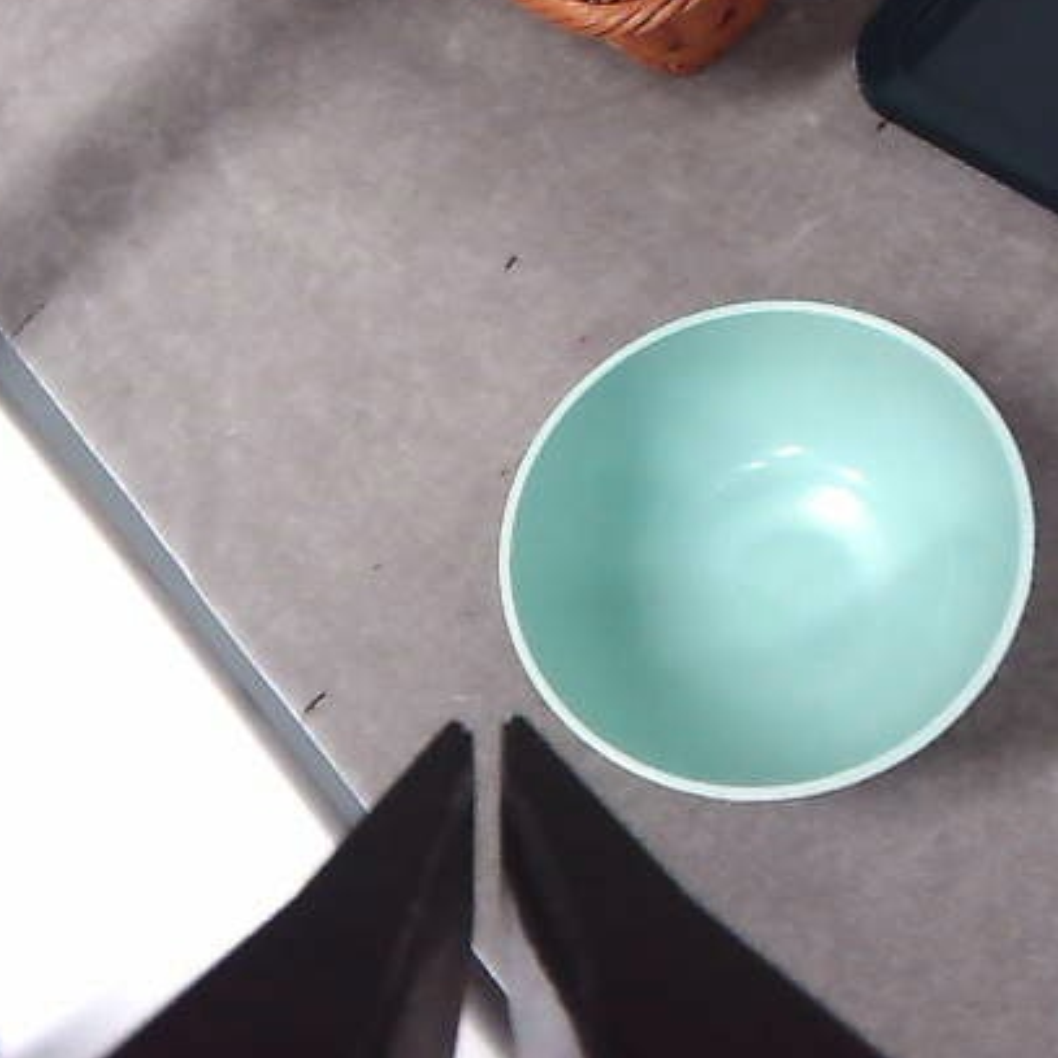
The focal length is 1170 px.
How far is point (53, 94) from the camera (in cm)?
53.2
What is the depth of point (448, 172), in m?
0.42
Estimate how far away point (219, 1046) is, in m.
0.07
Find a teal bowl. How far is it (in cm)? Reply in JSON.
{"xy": [765, 547], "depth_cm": 32.4}
